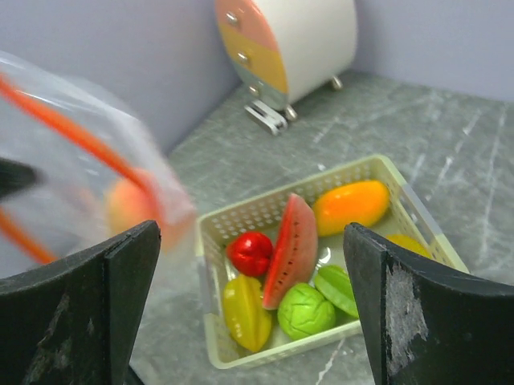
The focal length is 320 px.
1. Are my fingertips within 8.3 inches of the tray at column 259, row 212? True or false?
false
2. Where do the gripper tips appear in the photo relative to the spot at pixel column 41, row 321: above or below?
above
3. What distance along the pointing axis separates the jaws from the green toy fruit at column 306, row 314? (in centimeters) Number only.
3.9
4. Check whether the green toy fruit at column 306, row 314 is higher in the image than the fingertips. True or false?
false
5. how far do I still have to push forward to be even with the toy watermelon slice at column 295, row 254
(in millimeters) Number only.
119
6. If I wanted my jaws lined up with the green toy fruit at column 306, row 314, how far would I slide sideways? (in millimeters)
53 to the right
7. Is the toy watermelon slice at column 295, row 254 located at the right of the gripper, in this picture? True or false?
true
